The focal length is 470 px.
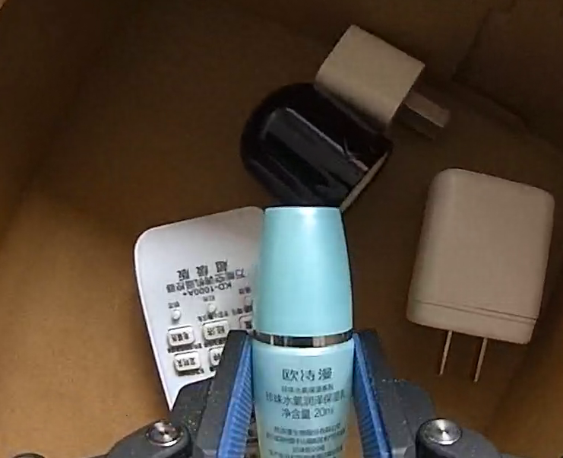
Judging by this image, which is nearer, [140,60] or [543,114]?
[543,114]

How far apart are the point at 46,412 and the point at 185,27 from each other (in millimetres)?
171

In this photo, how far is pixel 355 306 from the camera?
6.27 inches

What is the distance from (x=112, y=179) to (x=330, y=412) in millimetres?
121

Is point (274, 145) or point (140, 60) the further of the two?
point (140, 60)

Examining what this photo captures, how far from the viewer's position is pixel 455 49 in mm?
135

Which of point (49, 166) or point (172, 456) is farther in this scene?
point (49, 166)

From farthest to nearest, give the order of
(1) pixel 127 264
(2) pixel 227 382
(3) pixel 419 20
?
(1) pixel 127 264
(3) pixel 419 20
(2) pixel 227 382

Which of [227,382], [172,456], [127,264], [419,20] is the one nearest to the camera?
[172,456]

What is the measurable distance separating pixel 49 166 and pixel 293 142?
109 millimetres

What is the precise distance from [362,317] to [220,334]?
5.0 centimetres

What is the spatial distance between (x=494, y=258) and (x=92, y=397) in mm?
157

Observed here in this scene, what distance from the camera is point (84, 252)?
173mm

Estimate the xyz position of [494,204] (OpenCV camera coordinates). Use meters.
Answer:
(0.067, -0.008, 0.135)

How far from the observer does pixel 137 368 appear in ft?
0.548

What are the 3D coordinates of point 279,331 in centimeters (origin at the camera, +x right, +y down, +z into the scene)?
(-0.1, 2.3, 10.2)

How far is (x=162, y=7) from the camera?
6.94 inches

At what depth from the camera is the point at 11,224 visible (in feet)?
0.583

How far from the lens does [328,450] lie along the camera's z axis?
0.340 feet

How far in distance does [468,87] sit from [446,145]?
0.90 inches

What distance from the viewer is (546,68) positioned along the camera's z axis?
4.60 inches

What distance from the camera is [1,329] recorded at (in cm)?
17.6

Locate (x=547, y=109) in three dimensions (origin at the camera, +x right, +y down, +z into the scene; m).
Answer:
(0.090, -0.041, 0.137)
